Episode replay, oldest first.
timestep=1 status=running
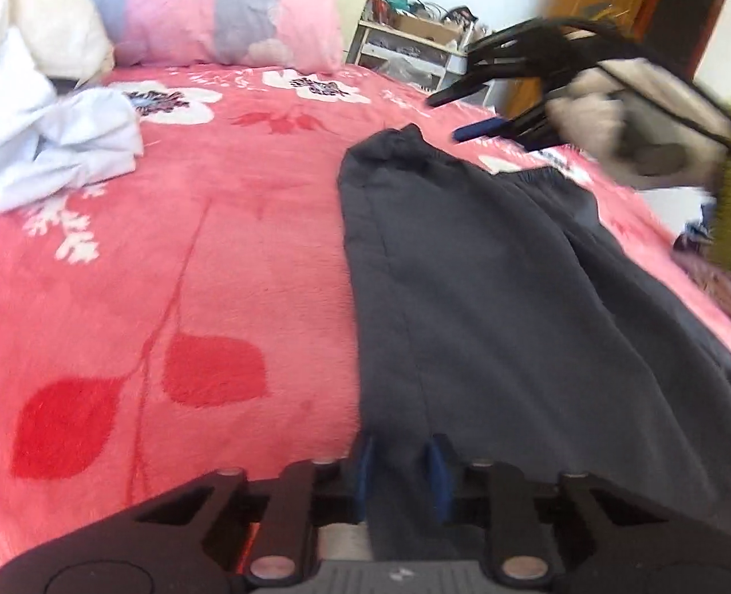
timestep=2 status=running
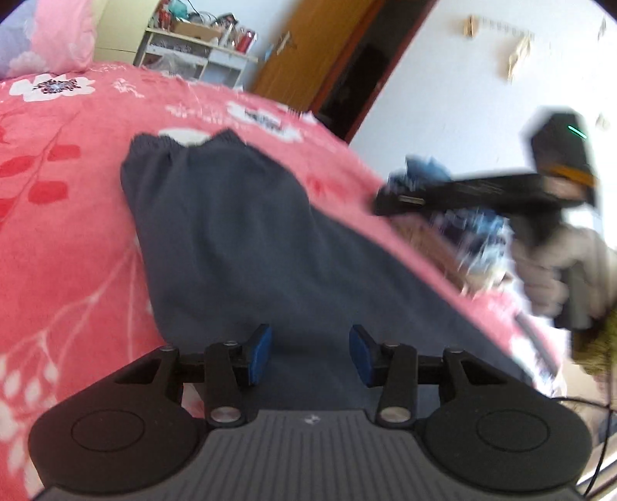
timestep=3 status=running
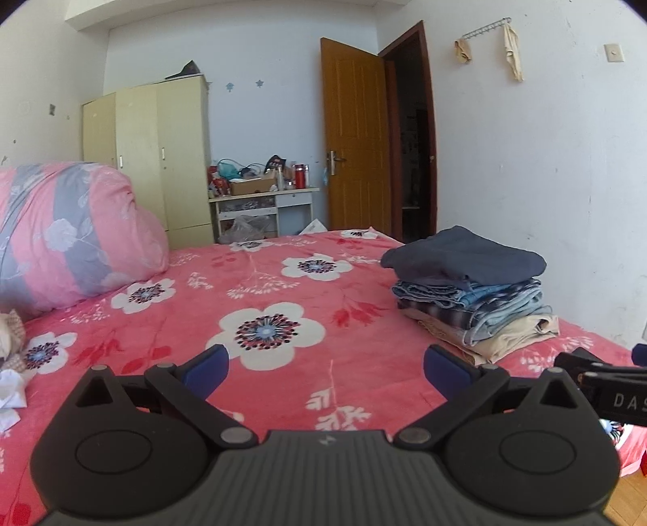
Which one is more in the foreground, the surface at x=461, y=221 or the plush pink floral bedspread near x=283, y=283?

The plush pink floral bedspread near x=283, y=283

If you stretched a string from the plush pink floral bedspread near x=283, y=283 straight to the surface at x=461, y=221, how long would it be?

147.5 centimeters

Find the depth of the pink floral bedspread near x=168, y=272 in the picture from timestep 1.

20.5 centimeters

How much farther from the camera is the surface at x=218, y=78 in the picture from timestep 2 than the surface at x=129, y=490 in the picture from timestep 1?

160.0 centimeters

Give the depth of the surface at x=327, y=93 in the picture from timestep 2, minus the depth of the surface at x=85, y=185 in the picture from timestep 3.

172.6 centimeters

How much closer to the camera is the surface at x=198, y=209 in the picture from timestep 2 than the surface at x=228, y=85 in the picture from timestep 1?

41.7 centimeters

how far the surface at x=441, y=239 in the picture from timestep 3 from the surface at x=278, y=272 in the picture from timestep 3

52.5 centimeters

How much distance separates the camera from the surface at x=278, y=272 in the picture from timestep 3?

94.1 centimeters

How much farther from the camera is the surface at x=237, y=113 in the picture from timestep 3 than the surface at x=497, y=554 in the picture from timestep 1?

221.5 centimeters

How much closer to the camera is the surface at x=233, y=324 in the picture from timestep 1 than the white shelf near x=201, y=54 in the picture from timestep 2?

127.6 centimeters

